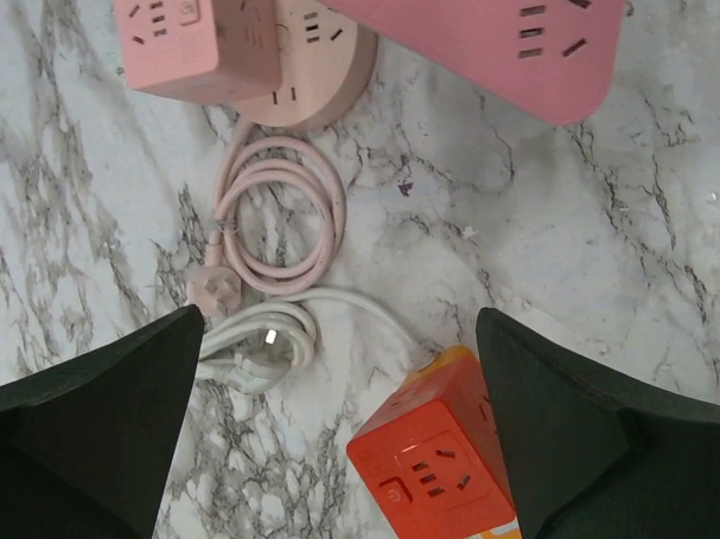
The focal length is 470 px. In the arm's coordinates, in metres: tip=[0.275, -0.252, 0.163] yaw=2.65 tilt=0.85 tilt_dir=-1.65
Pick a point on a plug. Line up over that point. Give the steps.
Plug: at (196, 29)
Going straight down, the gripper lands at: (449, 267)
Error right in the image ≈ -0.097 m
Error up in the image ≈ 0.120 m
Image right, in the arm's axes = (cos(yaw), sin(yaw)) = (cos(2.65), sin(2.65)) = (-0.882, 0.472)
Image up, in the arm's axes = (-sin(yaw), cos(yaw)) = (-0.472, -0.882)
Move = error right × image right + error up × image up = -0.097 × (-0.882, 0.472) + 0.120 × (-0.472, -0.882) = (0.029, -0.152) m
New position = tip + move = (0.275, -0.252) + (0.029, -0.152) = (0.304, -0.404) m
Length of the move = √(0.029² + (-0.152)²) = 0.155 m
Lined up already (within 0.02 m)? 0.155 ≥ 0.02, so no
